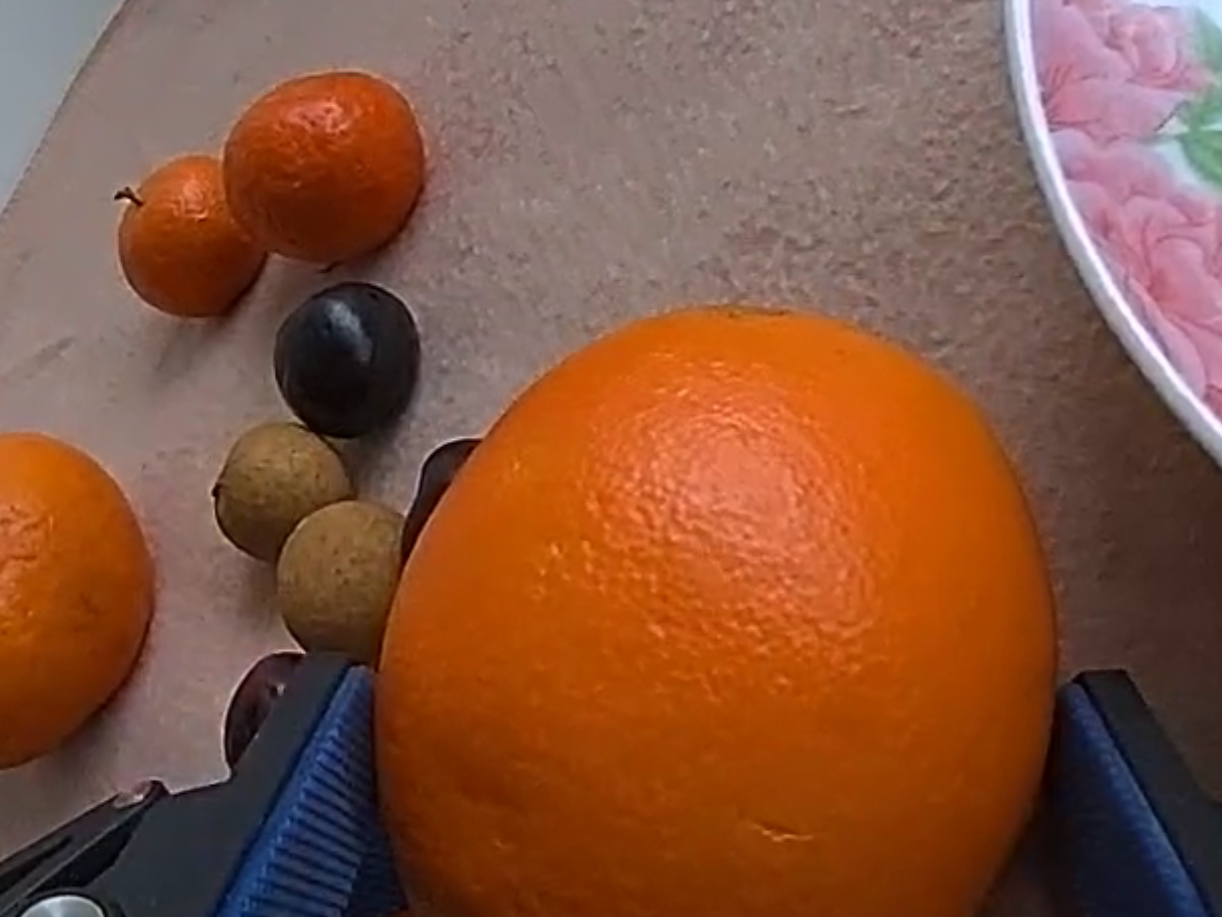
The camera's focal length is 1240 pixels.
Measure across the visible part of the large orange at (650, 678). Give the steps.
Physical size ≈ 6.2 cm
Endpoints: (378, 730), (1052, 603)
Size in pixels = √((1052 - 378)² + (730 - 603)²) = 686 px
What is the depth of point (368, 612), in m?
0.17
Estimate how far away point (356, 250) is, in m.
0.24
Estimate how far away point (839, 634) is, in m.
0.10
